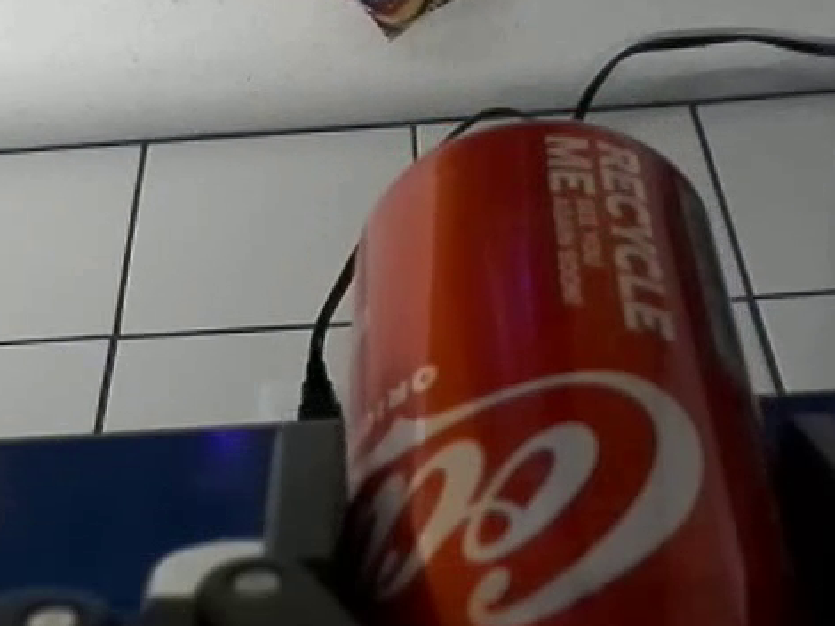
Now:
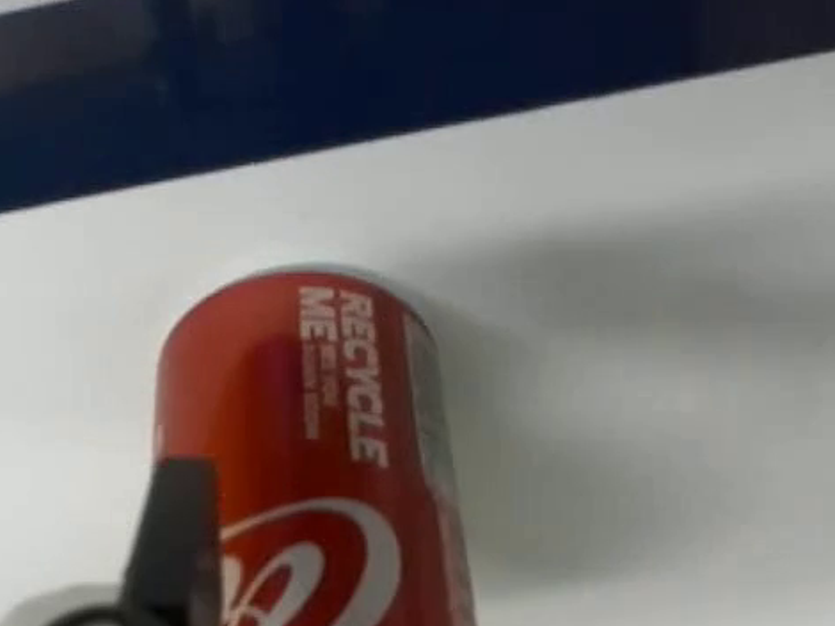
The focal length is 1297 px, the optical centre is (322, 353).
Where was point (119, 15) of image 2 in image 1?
[52, 477]
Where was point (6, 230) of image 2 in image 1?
out of view
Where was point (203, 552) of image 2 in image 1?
on the gripper
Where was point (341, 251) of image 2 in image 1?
out of view
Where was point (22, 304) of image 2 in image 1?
out of view
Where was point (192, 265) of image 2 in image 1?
out of view
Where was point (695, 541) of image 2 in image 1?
out of view
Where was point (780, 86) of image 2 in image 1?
out of view
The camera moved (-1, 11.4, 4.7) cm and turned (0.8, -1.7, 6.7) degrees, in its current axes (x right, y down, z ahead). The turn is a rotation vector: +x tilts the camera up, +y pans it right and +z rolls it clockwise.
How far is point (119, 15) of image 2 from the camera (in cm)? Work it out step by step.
Same point in image 1: (52, 477)
Lens distortion: small
Corrected for the turn = (52, 477) rotated by (-0.8, 1.7, -6.7) degrees = (109, 523)
Parallax in y = 523 − 15 = 508 px
Pixels from centre = 523 − 353 = 170 px
Depth = (focal length × move down − pixels from centre × move ahead) / parallax = (1297 × 11.4 − 170 × 4.7) / 508 = (14785.8 − 799) / 508 = 13986.8 / 508 = 27.5 cm
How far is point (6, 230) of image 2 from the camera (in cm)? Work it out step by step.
Same point in image 1: out of view, so can't triangulate
Depth ≈ 23.6 cm
